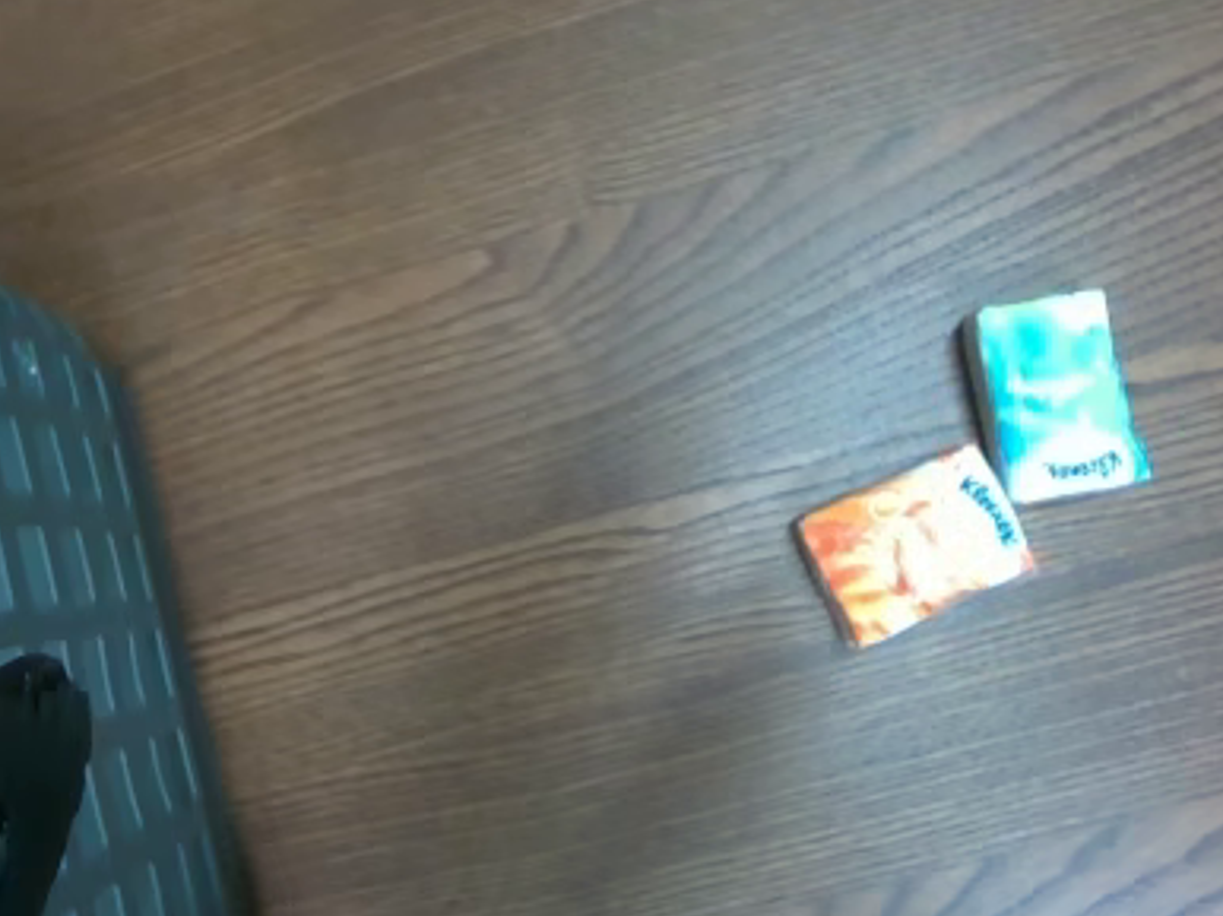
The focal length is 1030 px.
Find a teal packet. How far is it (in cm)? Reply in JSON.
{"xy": [1040, 343], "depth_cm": 38.4}
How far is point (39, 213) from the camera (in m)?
0.467
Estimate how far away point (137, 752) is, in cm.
9.3
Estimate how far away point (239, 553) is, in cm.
43.2
